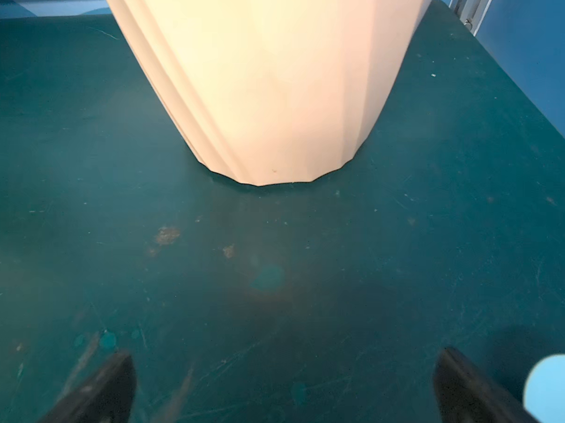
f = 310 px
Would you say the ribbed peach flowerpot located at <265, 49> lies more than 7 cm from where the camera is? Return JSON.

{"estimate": true}

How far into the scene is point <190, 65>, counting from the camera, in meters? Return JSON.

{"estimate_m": 0.140}

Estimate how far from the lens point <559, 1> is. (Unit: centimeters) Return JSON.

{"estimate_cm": 30.0}

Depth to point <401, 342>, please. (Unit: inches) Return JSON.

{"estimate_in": 6.5}

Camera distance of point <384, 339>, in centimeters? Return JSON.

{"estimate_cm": 16.6}

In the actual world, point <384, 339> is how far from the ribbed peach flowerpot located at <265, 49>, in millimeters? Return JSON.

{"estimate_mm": 143}

